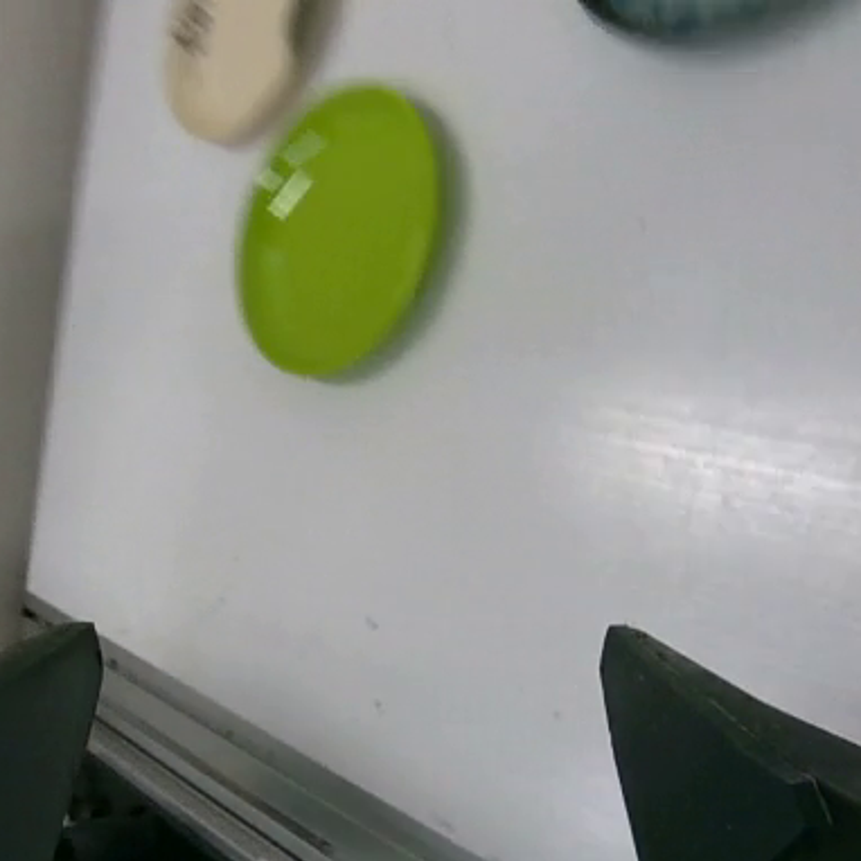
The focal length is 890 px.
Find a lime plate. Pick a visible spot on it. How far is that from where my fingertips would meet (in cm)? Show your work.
Where the fingertips would meet: at (345, 648), depth ≈ 14.9 cm
Lime plate: at (343, 215), depth ≈ 47.1 cm
Forward = object depth − fingertip depth = 47.1 − 14.9 = 32.2 cm
Right of the fingertips ≈ -1.4 cm
Down from the fingertips ≈ -19.0 cm
Distance = √(forward² + right² + down²) = √(32.2² + (-1.4)² + (-19.0)²) = 37.4 cm
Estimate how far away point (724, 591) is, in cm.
32.6
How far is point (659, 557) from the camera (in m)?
0.34
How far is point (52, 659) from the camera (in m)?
0.13
